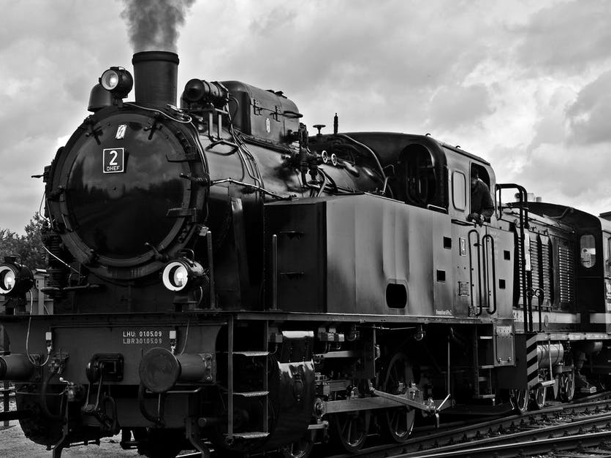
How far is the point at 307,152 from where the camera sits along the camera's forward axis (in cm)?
943

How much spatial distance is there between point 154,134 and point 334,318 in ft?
8.24

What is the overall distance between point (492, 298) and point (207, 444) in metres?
5.54

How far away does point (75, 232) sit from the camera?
8712 millimetres

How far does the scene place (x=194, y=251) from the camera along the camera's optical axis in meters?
8.09

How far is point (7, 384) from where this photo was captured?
8680 mm

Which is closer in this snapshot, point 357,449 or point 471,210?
point 357,449

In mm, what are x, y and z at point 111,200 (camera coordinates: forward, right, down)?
(8469, -1925, -283)

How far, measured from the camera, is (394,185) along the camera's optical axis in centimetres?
1113

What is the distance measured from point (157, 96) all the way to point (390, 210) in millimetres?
2765

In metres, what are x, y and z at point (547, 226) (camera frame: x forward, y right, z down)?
(16.16, 4.49, -0.04)

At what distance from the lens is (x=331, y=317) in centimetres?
830

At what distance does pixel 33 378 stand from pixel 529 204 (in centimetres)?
1199

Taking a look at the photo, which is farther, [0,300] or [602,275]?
[602,275]

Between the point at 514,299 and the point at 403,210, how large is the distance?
4694mm

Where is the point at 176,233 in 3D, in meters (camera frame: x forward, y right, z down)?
(8.05, -1.21, 0.04)

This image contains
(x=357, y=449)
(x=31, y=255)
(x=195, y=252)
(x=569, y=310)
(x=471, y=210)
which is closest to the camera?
(x=195, y=252)

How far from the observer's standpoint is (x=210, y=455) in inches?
331

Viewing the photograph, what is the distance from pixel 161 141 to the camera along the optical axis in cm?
832

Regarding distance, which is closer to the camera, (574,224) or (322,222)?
(322,222)

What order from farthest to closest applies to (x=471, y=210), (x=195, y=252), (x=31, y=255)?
1. (x=31, y=255)
2. (x=471, y=210)
3. (x=195, y=252)

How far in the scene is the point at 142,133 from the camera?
845 cm

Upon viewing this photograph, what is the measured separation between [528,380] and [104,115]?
24.6ft
